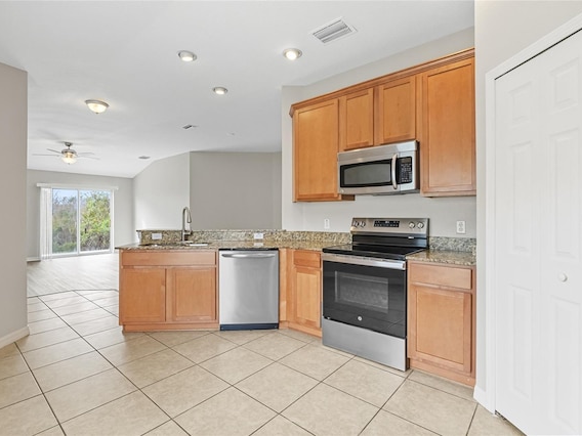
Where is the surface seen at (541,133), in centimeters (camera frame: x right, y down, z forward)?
(124, -42, 153)

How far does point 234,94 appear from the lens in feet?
12.5

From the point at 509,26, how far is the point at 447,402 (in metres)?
2.26

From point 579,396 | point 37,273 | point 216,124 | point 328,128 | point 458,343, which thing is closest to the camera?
point 579,396

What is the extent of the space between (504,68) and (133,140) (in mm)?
6100

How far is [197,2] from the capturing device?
2.14m

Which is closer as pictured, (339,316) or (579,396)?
(579,396)

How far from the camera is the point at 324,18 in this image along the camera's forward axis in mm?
2343

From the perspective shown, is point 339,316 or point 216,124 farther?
point 216,124

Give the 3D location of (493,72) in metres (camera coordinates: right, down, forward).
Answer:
(1.19, -0.86, 1.82)

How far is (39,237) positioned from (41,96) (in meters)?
6.30

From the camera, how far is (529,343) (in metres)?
1.62

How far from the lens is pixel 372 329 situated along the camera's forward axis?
2482 mm

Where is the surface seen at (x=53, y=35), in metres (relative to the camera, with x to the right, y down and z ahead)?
(-1.91, -1.48, 2.50)

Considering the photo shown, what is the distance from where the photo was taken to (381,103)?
277 centimetres

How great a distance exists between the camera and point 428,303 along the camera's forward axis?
222cm

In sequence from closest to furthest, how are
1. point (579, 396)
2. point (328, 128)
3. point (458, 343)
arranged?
point (579, 396) → point (458, 343) → point (328, 128)

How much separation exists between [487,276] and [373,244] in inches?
49.1

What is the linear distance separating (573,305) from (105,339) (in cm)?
351

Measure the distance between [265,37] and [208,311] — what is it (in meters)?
2.60

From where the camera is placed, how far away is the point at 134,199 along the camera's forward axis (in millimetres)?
10119

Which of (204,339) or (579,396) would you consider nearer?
(579,396)

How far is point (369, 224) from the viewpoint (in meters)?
3.10
